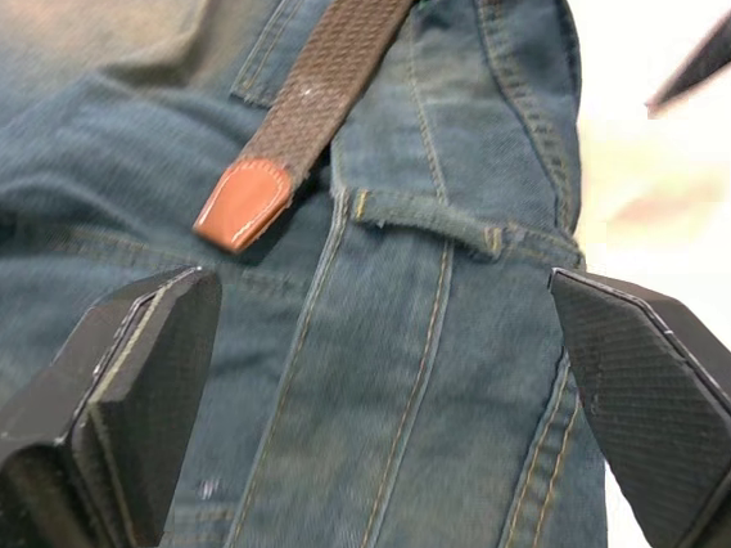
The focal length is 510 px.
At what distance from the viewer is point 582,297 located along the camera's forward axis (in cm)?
9.2

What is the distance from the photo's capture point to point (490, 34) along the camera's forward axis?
25.2cm

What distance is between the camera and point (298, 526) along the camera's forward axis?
17.9cm

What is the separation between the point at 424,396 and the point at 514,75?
0.540ft

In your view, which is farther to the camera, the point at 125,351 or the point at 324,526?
the point at 324,526

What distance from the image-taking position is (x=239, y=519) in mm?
181

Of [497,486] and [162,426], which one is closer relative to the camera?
[162,426]

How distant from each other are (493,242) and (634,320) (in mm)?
141

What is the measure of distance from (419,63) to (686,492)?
0.743 feet

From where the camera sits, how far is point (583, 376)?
0.094 metres

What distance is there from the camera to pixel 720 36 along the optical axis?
173 millimetres

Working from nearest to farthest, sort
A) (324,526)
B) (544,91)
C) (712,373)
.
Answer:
(712,373) → (324,526) → (544,91)

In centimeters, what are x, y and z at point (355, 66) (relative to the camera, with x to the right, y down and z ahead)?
(-0.5, -9.6, 23.3)

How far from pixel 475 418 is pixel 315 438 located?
0.061 m

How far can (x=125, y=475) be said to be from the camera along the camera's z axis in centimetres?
6.4

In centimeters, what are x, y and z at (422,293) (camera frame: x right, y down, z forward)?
(2.3, 0.8, 20.6)

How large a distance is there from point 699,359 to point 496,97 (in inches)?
8.25

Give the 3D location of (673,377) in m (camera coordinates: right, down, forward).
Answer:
(0.041, 0.014, 0.068)

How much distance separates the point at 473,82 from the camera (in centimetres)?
24.9

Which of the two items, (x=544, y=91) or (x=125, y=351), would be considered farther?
(x=544, y=91)

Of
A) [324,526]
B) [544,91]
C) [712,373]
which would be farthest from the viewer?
[544,91]

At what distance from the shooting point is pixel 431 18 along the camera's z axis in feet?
0.838

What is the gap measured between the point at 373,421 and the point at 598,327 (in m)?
0.121
